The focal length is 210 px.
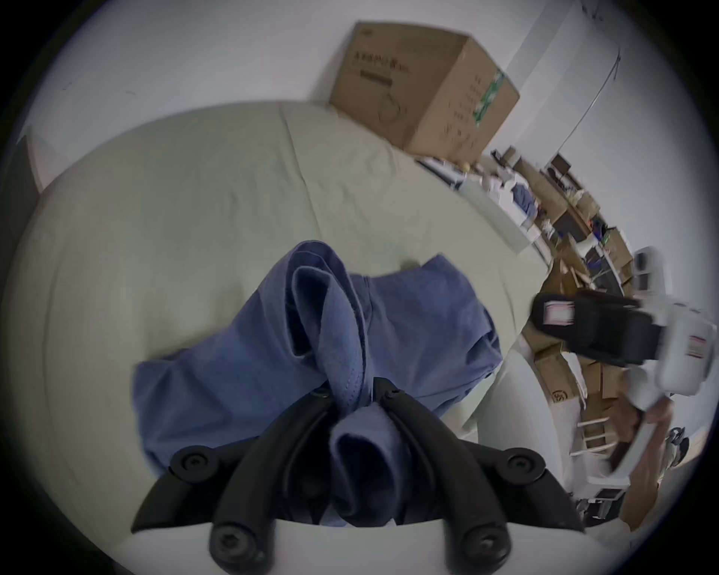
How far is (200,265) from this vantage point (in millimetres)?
199

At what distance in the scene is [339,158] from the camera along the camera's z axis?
1.403 feet

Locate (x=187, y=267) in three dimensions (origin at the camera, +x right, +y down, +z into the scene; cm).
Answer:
(-19.8, -2.4, 19.2)

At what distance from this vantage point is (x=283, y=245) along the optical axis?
9.93 inches

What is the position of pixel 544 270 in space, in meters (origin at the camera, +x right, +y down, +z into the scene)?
(0.633, -0.063, 0.549)

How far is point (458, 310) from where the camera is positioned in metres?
0.235

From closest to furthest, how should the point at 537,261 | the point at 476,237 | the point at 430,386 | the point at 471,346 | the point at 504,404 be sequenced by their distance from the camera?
the point at 430,386 < the point at 471,346 < the point at 504,404 < the point at 476,237 < the point at 537,261

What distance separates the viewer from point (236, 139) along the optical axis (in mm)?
363

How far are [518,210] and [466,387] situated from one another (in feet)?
2.260

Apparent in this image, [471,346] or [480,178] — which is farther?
[480,178]

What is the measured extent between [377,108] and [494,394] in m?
0.918

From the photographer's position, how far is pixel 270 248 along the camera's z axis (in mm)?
243

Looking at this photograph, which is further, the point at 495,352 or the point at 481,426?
the point at 481,426

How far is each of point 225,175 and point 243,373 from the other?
329mm

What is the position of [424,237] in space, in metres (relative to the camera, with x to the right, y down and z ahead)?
(0.116, -0.090, 0.361)

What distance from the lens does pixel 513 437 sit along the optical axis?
0.200 meters

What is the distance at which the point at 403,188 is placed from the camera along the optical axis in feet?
1.440

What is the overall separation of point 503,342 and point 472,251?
19.6 cm

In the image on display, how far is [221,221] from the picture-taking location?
0.239 metres

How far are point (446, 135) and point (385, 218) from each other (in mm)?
573

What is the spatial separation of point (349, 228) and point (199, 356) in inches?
9.89

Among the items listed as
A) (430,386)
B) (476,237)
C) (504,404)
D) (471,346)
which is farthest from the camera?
(476,237)

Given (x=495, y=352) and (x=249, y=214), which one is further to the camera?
(x=249, y=214)
